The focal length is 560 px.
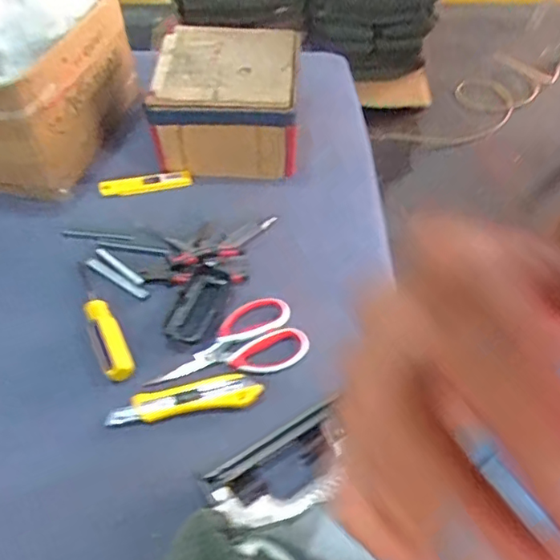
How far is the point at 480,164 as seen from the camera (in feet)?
6.968

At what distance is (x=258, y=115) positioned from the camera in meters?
0.787

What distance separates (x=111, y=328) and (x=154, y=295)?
0.072m

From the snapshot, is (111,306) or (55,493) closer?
(55,493)

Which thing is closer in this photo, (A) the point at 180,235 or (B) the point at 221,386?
(B) the point at 221,386

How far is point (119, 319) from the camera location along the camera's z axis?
26.84 inches

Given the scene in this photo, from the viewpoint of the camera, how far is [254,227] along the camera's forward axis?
30.93 inches

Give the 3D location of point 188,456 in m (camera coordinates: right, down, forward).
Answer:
(-0.099, 0.191, 0.604)

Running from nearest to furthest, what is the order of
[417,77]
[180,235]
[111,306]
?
[111,306] < [180,235] < [417,77]

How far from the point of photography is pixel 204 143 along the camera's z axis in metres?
0.811

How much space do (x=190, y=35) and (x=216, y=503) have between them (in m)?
0.658

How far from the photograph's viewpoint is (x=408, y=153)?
202.2 centimetres

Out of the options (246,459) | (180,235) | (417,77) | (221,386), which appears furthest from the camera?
(417,77)

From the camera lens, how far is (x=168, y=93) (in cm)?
76.7

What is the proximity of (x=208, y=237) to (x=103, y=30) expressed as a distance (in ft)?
1.107

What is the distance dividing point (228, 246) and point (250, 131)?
175 mm

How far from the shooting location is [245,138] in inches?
31.97

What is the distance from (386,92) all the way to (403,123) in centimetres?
12.3

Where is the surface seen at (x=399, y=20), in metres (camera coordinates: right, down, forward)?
(0.376, -0.815, 1.751)

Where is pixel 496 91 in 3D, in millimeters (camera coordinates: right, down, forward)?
(862, -750, 2224)

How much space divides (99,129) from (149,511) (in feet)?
1.941

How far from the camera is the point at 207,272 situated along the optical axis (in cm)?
73.2

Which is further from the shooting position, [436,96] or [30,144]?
[436,96]
